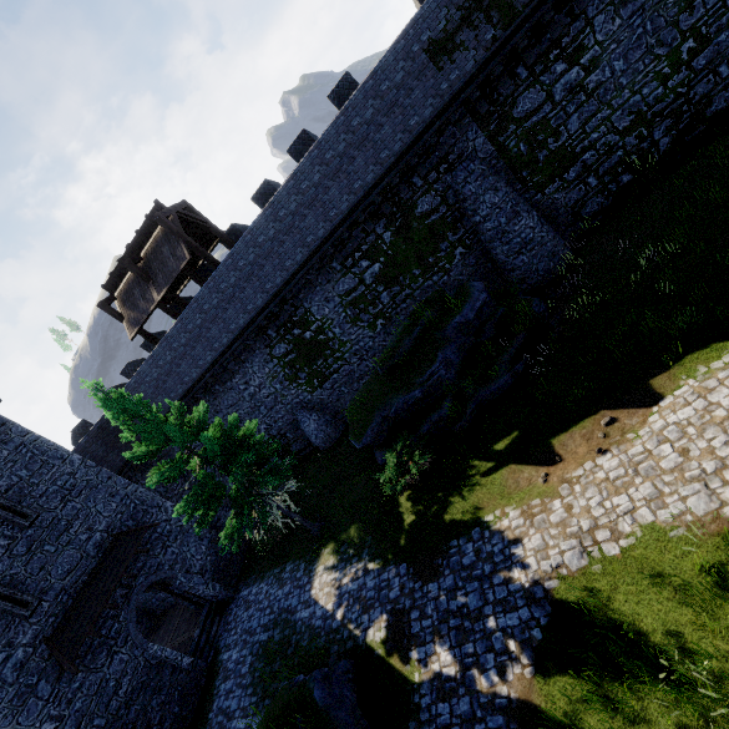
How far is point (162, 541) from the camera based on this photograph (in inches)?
793

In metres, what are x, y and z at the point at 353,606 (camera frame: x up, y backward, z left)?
(-8.01, -12.96, 0.36)

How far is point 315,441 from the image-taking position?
76.1 feet

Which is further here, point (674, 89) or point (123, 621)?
point (123, 621)

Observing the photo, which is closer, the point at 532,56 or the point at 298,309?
the point at 532,56

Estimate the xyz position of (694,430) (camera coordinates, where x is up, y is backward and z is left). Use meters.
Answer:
(-1.46, -8.50, -7.29)

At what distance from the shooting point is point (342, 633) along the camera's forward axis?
1264 cm

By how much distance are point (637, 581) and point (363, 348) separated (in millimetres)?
15223

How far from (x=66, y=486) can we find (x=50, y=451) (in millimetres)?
1908

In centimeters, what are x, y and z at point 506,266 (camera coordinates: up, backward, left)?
(419, -1698, -609)

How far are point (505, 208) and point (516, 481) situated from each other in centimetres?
1061

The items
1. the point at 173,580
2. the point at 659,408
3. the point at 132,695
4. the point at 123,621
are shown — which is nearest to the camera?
the point at 659,408

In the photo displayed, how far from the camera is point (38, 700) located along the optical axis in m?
14.0

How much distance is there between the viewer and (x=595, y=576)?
832 cm

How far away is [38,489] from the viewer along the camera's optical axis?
58.8ft

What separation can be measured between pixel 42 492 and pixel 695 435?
78.2 ft

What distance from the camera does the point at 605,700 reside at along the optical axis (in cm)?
686

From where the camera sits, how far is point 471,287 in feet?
51.4

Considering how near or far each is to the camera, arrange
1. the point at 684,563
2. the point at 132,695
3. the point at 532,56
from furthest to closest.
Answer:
the point at 132,695, the point at 532,56, the point at 684,563

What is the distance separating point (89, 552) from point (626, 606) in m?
20.4

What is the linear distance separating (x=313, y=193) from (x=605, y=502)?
1475cm

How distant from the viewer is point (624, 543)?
27.0ft

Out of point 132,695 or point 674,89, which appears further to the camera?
point 132,695
